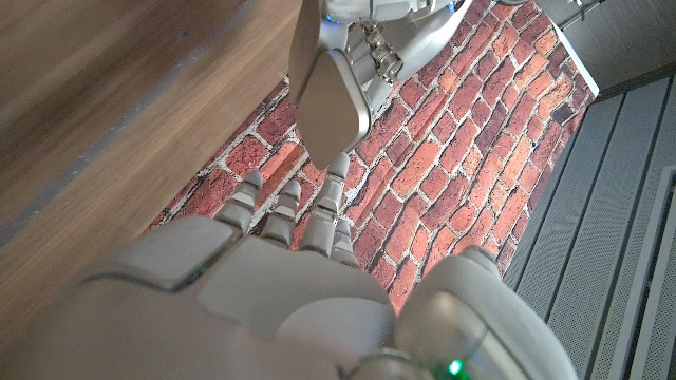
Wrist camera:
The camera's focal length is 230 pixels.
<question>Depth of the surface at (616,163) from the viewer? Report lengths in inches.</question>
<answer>about 53.9 in</answer>
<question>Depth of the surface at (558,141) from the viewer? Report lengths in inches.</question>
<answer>about 33.0 in</answer>
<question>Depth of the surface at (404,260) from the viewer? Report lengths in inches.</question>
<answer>about 24.0 in</answer>
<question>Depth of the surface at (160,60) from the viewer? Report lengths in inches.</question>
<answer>about 9.0 in</answer>
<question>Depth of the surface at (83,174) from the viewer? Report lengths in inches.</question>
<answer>about 9.4 in</answer>
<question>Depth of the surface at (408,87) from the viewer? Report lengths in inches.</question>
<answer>about 26.0 in</answer>
